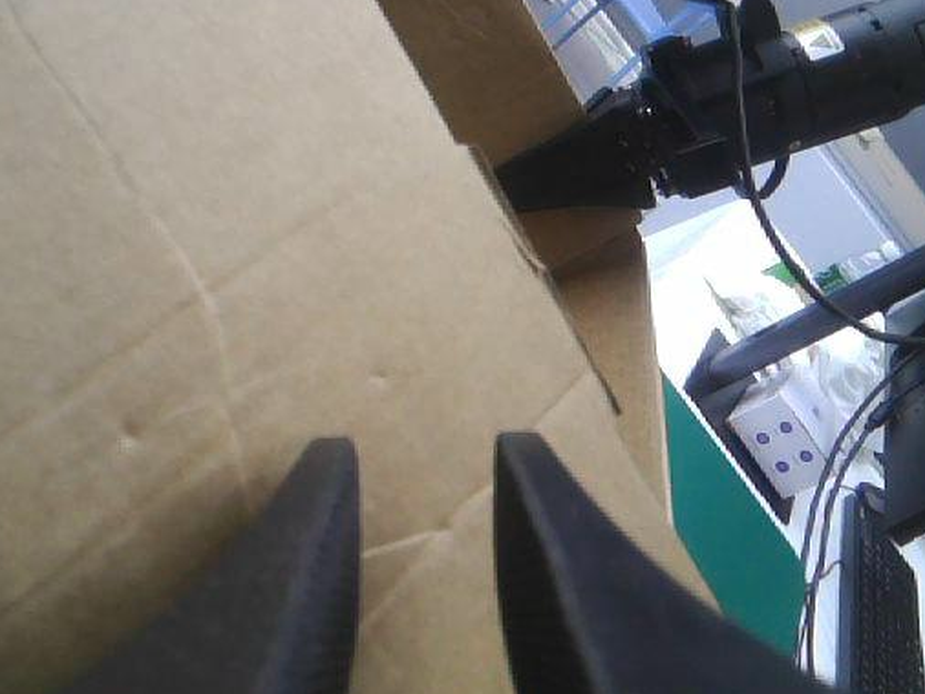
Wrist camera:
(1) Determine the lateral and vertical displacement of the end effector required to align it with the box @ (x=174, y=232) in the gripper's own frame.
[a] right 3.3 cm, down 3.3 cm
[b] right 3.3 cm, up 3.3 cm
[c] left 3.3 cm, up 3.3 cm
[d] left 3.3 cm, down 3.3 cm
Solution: [c] left 3.3 cm, up 3.3 cm
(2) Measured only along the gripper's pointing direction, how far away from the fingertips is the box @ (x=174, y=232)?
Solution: 1.2 cm
